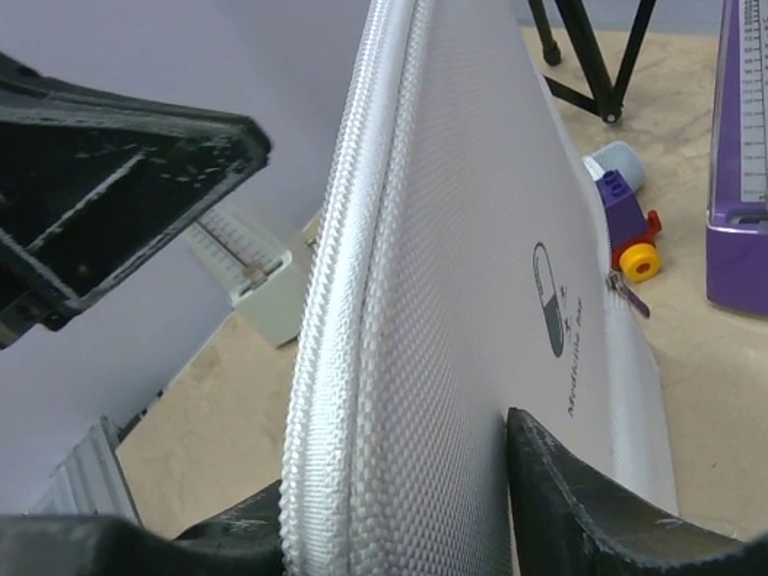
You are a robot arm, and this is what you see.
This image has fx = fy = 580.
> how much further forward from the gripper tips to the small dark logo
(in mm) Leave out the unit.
62
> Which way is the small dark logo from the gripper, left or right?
right
